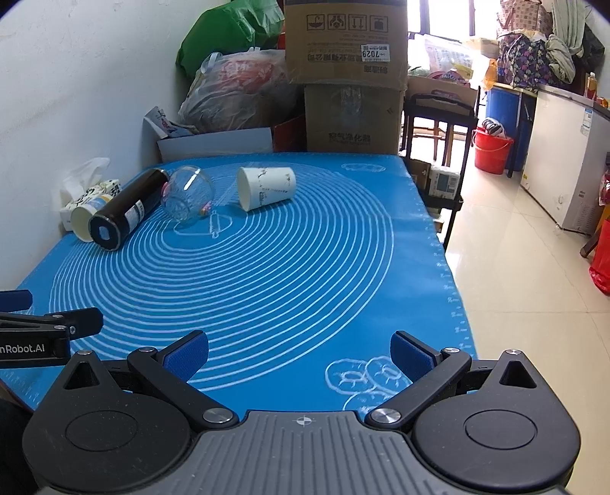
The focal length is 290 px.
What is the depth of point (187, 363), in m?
0.108
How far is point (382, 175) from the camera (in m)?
0.531
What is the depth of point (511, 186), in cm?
166.2
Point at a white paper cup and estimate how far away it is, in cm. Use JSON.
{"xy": [259, 186], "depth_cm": 40.1}
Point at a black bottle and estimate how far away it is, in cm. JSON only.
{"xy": [111, 225], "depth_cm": 34.9}
